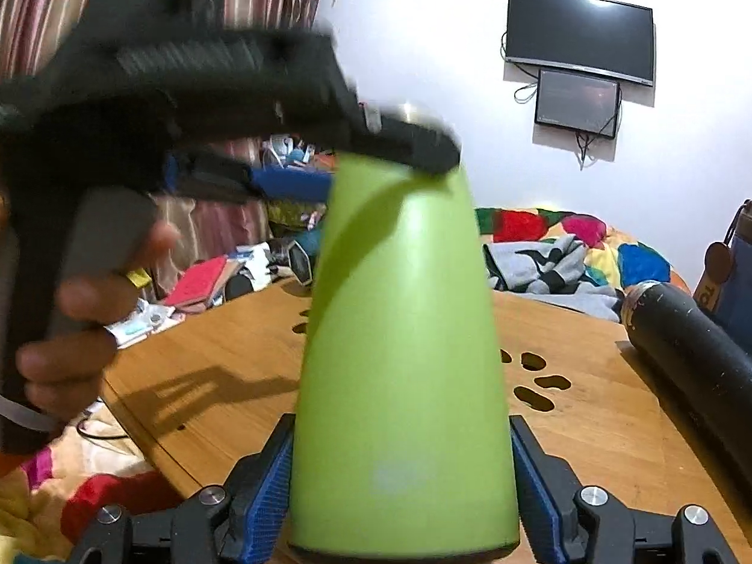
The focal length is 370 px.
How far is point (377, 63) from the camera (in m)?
1.814
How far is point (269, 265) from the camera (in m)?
0.867
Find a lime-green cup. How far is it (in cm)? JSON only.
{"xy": [401, 442], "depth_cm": 8.1}
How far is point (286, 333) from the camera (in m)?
0.271
